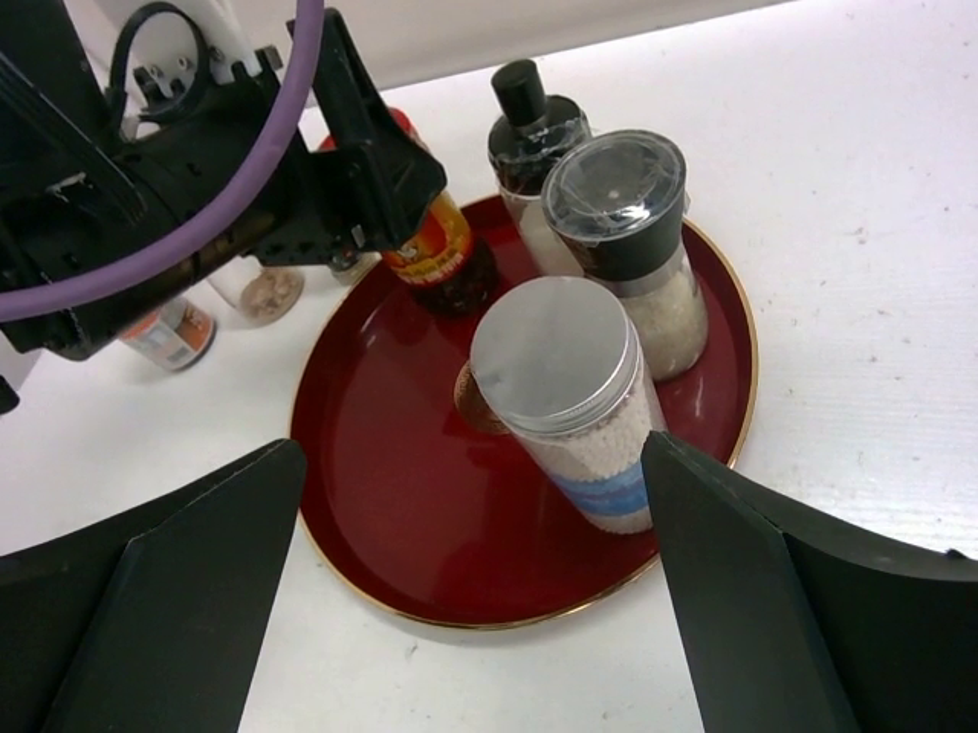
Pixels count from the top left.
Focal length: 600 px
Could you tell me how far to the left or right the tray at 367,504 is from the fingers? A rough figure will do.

Approximately 7 centimeters left.

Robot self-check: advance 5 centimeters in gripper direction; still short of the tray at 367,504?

yes

